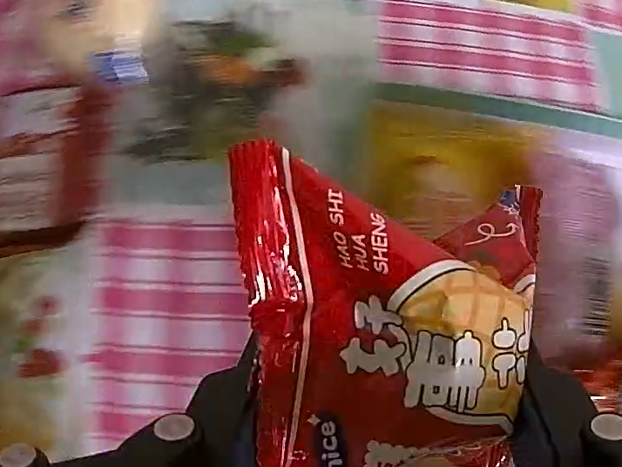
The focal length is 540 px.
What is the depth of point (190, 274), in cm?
20.6
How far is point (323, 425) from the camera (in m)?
0.082
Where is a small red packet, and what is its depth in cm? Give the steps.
Location: (389, 348)
Edges: (255, 332), (530, 310)
Size in pixels = sqrt((530 - 255)**2 + (332 - 310)**2) = 276 px
Real size ~ 4.6 cm
Distance from the camera = focal length * real size / size in pixels = 540 * 4.6 / 276 = 9.0 cm
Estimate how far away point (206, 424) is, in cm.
7.6
